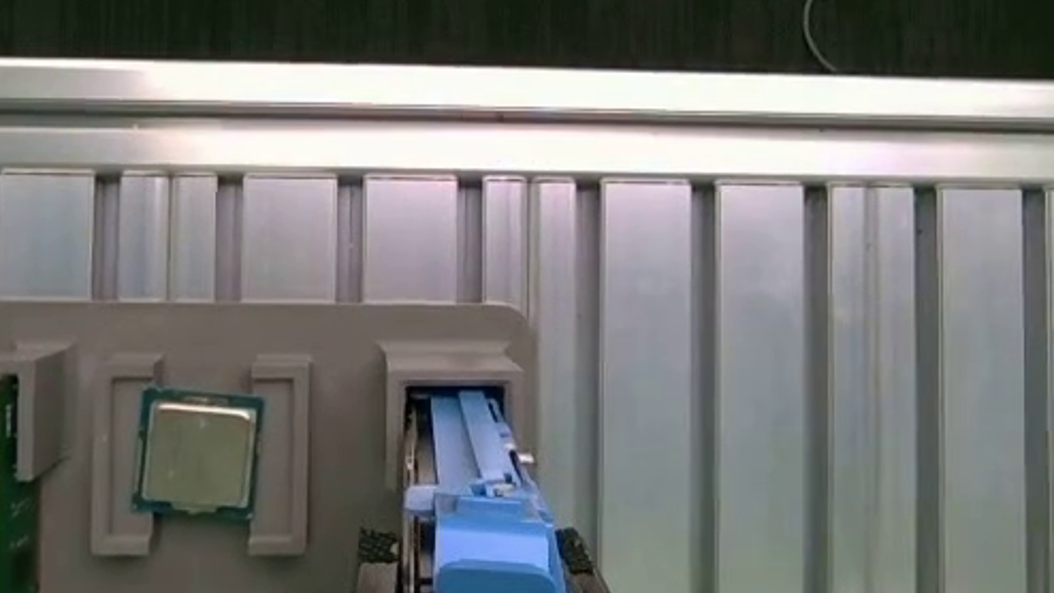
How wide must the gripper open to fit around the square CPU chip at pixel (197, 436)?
About 1.4 inches.

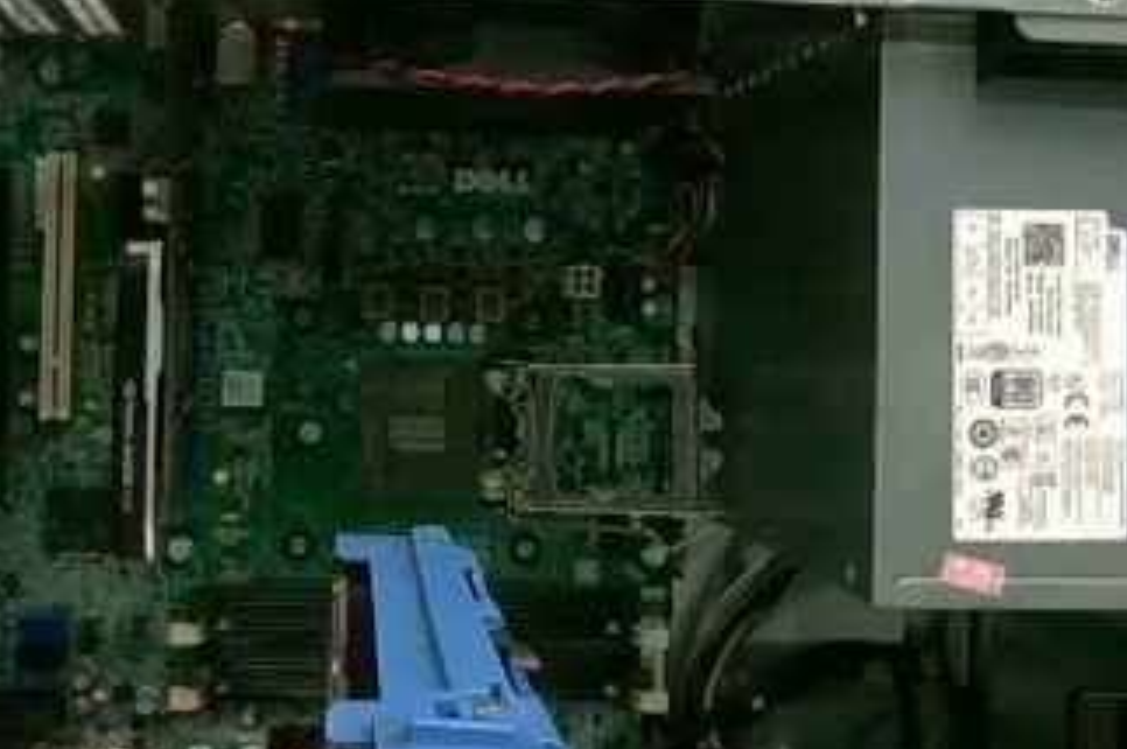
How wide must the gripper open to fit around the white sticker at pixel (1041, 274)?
About 1.6 inches.

